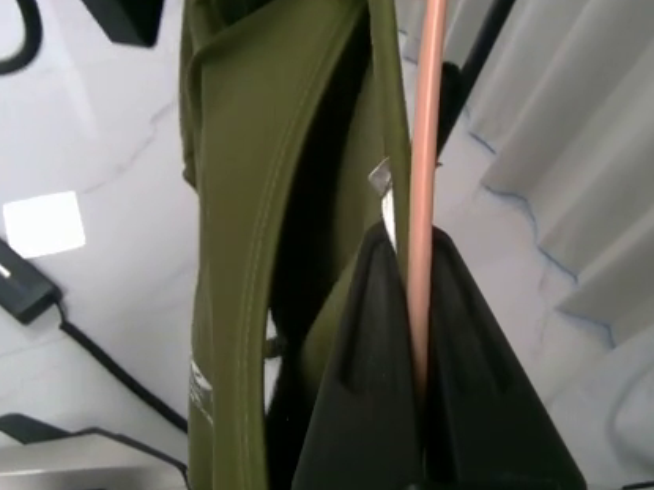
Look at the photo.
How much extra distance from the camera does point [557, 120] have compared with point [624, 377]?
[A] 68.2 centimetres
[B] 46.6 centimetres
[A]
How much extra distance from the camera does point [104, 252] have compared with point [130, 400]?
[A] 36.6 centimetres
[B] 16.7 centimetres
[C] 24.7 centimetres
[B]
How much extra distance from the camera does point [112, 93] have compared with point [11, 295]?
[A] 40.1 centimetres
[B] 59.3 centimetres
[A]
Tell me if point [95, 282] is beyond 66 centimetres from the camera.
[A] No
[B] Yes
[B]
